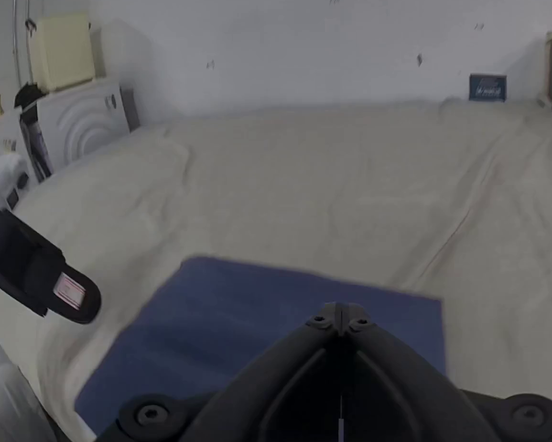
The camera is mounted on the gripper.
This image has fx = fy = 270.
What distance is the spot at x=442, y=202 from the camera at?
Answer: About 29.8 cm.
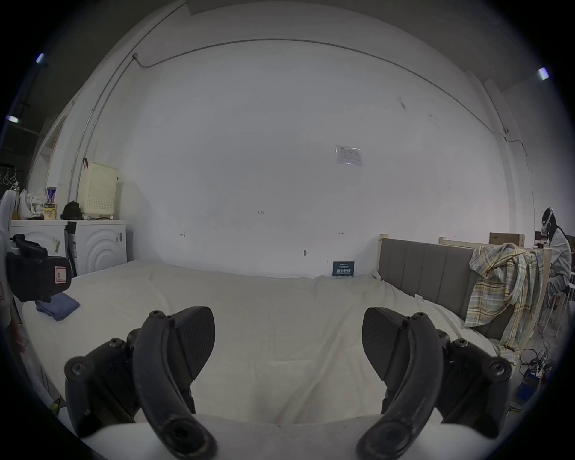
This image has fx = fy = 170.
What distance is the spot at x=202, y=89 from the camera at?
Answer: About 119.0 cm.
